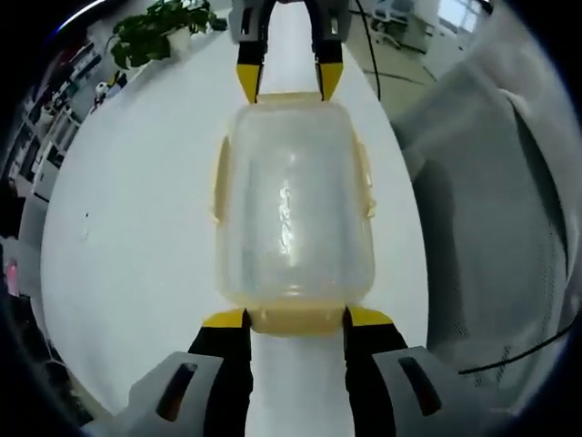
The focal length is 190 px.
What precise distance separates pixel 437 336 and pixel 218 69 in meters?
0.639

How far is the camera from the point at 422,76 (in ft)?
5.059

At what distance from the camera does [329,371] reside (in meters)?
0.156

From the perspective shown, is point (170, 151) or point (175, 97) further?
point (175, 97)

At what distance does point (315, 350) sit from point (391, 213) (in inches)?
6.88

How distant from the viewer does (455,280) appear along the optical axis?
17.4cm

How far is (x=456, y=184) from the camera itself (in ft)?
0.609

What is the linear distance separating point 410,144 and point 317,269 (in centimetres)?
23.7

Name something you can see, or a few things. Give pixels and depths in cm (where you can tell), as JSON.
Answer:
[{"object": "clear plastic food container", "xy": [294, 201]}, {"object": "white table", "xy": [136, 209], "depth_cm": 21.8}, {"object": "potted plant", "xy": [150, 32]}, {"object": "grey mesh chair", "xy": [490, 209]}, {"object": "yellow end latch", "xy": [296, 320], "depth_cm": 10.8}]

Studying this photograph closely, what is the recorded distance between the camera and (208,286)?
187 mm

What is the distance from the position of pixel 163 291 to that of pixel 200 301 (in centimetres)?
5.7

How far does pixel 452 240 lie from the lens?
189 millimetres

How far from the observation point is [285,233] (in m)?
0.186

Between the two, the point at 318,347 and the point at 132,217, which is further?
the point at 132,217

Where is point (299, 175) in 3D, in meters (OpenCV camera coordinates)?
(0.004, -0.048, 0.207)

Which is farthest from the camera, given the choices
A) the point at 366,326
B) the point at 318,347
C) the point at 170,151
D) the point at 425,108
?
the point at 170,151

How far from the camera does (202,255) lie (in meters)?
0.198

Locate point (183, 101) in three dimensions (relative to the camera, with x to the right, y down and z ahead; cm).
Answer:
(-22.8, -23.8, 28.8)
